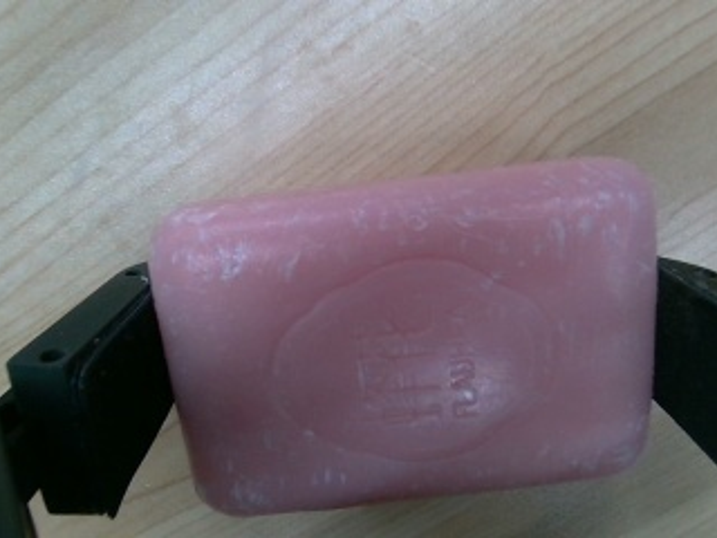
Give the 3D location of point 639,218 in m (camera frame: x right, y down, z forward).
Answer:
(0.036, -0.006, 0.062)

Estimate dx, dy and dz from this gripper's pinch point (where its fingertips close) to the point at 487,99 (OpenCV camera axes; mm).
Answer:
(14, -34, -21)

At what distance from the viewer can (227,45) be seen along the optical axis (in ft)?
0.29

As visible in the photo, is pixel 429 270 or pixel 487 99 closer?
pixel 429 270

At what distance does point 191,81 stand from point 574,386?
0.08 m

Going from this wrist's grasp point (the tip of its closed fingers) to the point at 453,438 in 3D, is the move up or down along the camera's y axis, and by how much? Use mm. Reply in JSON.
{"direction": "down", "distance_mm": 21}

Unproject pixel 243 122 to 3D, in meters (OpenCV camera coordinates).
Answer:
(-0.022, -0.028, 0.092)

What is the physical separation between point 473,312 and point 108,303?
5.3 cm

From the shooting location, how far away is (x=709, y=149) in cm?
9.2

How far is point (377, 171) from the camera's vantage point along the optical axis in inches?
3.69

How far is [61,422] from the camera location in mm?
60

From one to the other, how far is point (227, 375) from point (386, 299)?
0.075 feet

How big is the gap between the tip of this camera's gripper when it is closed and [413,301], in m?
0.05

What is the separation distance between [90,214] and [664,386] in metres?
0.11

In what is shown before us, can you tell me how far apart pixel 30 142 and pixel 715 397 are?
0.12m

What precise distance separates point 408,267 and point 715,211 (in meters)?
0.07

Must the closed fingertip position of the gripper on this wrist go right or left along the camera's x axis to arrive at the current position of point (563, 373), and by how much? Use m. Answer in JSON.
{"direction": "right", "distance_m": 0.018}

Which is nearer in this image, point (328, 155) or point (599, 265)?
point (599, 265)

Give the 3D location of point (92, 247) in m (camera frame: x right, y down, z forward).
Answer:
(-0.054, -0.004, 0.098)

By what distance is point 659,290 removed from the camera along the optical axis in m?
0.08

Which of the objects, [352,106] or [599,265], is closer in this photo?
[599,265]

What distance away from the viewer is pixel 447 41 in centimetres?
8.9

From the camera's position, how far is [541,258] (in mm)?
62

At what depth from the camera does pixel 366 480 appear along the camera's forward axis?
67 millimetres

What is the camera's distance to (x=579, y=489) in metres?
0.11
